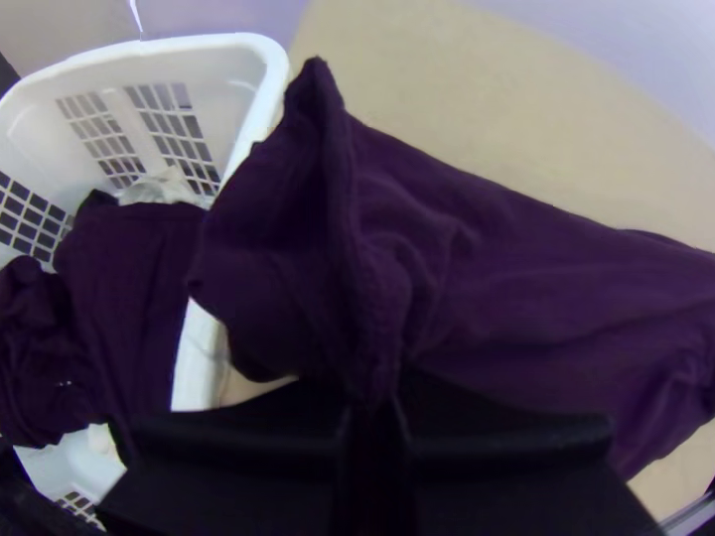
Estimate how far the point at (512, 188) lies from the point at (115, 411) in the physical scene.
A: 38.9 centimetres B: 27.7 centimetres
=> A
Depth estimate for the point at (115, 411), please.
A: 16.0 centimetres B: 24.8 centimetres C: 38.5 centimetres
=> B
Tell me which of the point at (431, 29) and the point at (524, 455) sits nearer to the lens.
A: the point at (524, 455) B: the point at (431, 29)
=> A
